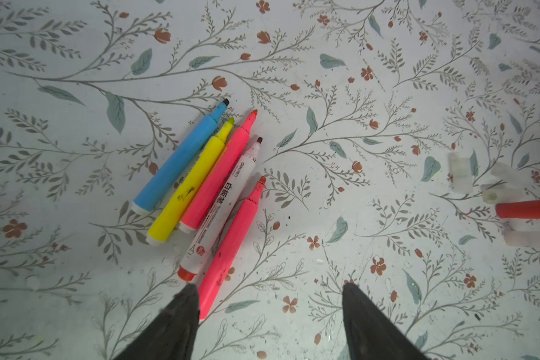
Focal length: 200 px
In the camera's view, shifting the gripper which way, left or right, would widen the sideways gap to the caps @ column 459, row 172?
left

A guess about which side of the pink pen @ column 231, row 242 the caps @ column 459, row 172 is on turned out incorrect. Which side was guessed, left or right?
left

